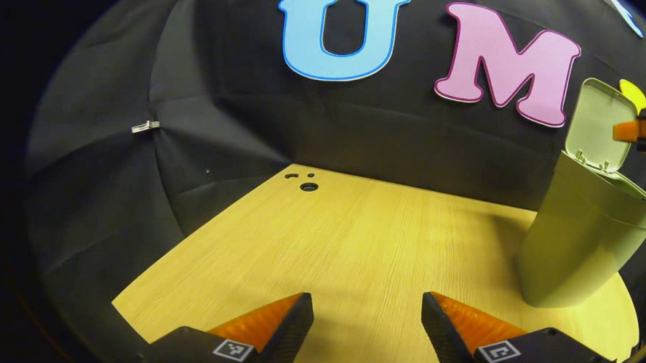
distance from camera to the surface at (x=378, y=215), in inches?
21.4 inches

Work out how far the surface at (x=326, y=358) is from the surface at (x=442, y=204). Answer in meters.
0.544 meters

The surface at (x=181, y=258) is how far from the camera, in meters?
0.381 meters

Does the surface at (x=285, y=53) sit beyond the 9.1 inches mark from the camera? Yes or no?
Yes

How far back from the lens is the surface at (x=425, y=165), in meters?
0.589 meters

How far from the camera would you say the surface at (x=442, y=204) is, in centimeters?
59.6 centimeters

